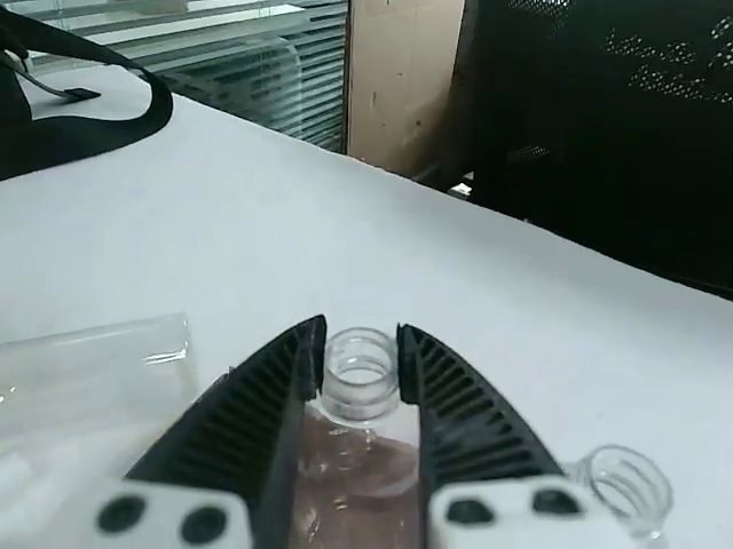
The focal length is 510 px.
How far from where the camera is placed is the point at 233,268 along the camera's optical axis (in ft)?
1.159

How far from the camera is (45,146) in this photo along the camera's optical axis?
0.443 meters

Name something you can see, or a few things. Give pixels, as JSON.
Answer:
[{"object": "bottle", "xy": [361, 378]}]

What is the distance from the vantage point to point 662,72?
1.245ft

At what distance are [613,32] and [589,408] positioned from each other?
278mm

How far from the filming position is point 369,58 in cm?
103.0

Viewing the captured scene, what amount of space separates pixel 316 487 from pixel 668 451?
0.176m

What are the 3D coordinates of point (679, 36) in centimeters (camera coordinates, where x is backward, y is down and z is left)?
(-35.1, -16.3, -20.5)

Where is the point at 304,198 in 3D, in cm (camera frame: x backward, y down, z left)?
(-44.2, -6.6, 6.4)

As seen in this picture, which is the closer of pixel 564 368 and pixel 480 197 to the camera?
pixel 564 368

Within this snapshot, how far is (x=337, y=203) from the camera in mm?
441

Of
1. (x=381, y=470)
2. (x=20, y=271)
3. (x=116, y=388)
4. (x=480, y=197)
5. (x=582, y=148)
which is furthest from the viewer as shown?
(x=480, y=197)

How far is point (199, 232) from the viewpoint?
38.7cm

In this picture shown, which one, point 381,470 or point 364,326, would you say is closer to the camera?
point 381,470

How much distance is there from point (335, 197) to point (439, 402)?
1.163 feet

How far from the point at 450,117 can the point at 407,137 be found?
20.1cm

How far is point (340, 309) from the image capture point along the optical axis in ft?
1.072

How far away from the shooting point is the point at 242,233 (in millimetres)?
390
